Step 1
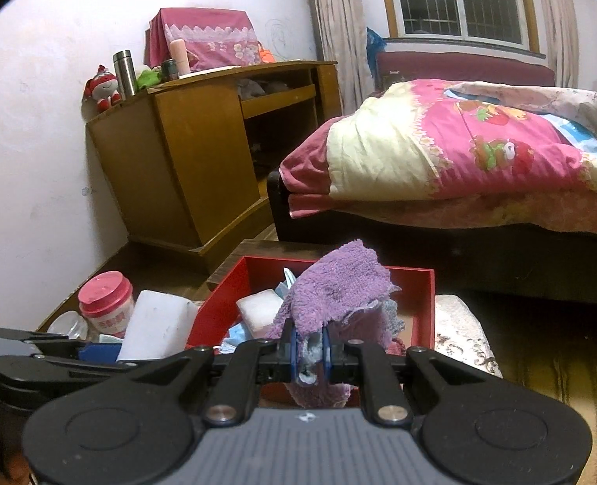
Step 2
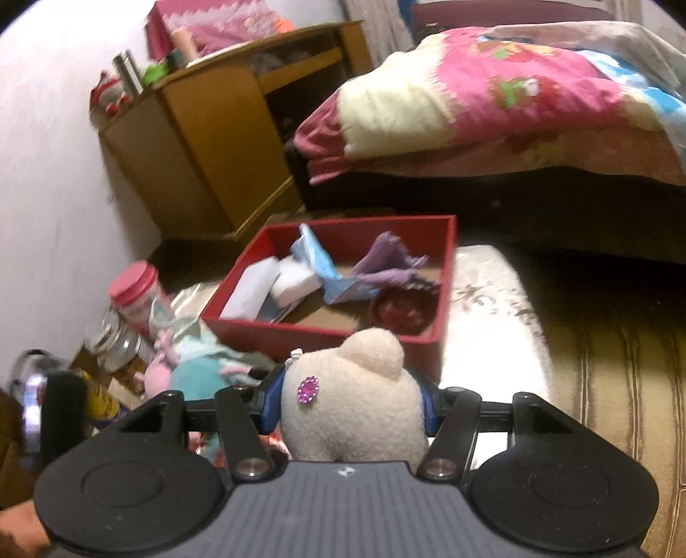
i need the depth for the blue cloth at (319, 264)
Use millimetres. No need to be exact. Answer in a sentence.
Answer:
The distance from the camera to the blue cloth at (319, 264) is 412mm.
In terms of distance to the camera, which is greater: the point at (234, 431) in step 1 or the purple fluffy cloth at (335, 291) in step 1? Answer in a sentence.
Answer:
As for the point at (234, 431) in step 1 and the purple fluffy cloth at (335, 291) in step 1, the farther away is the purple fluffy cloth at (335, 291) in step 1.
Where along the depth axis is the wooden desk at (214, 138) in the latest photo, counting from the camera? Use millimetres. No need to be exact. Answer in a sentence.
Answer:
The wooden desk at (214, 138) in the latest photo is at a depth of 758mm.
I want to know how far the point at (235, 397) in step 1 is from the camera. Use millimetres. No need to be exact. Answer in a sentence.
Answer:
The camera is separated from the point at (235, 397) in step 1 by 60mm.
